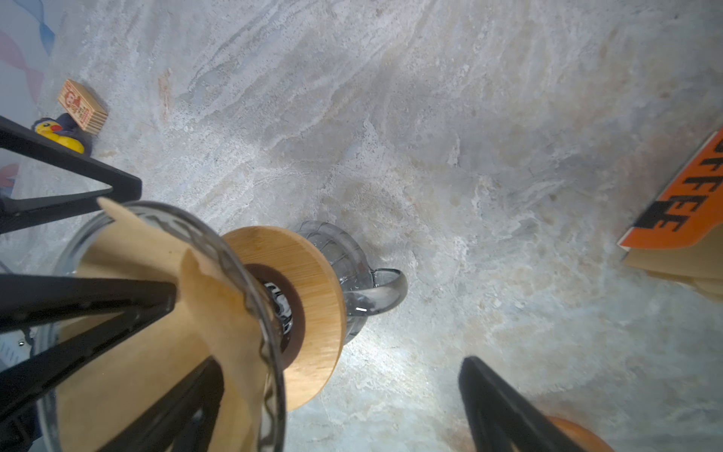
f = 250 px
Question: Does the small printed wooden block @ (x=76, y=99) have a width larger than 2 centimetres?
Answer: Yes

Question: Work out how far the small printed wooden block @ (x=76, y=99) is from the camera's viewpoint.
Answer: About 30.4 centimetres

